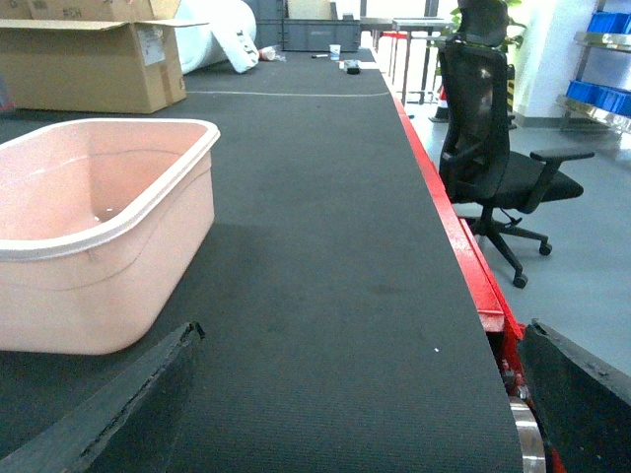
Looking at the black office chair at (494, 148) and the surface at (371, 119), the camera sits closer to the surface at (371, 119).
Depth-wise, of the surface at (35, 265) and the surface at (59, 387), the nearer is the surface at (35, 265).
From the camera's viewpoint, the closer of the surface at (248, 452) and the surface at (489, 177) is the surface at (248, 452).
The surface at (371, 288) lies at roughly 46.7 cm from the camera.
The distance between the lens and the surface at (489, 293) is 47.0 cm.
